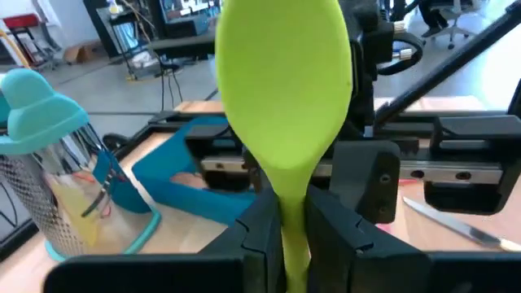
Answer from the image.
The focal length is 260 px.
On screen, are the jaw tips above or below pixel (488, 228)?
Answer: Above
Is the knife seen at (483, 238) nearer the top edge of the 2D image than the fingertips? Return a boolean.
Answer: False
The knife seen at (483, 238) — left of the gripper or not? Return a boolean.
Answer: False
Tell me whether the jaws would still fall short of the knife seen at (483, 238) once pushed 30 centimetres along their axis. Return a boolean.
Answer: False
